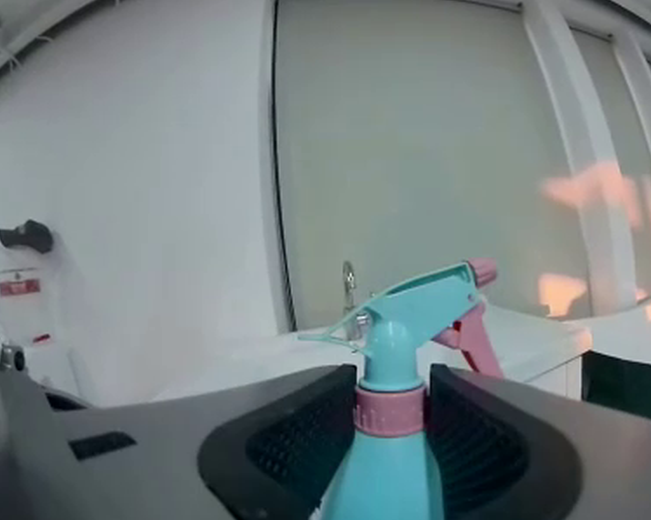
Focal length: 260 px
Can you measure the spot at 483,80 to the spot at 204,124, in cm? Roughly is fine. ~140 centimetres.
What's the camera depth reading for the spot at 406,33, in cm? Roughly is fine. ~110 centimetres.
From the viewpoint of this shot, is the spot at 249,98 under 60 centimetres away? No.
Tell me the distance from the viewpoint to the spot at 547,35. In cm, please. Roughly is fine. ~90 centimetres.
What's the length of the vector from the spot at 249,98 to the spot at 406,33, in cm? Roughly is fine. ~94 centimetres.
